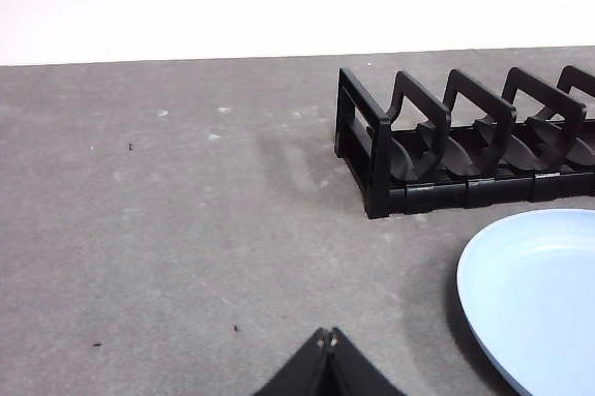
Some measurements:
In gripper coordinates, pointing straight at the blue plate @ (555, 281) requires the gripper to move down.
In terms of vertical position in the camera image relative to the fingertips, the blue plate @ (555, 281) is further up.
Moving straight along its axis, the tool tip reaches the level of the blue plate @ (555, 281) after 16.0 cm.
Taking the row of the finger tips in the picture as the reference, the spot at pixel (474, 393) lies below it.
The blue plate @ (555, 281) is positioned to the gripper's right.
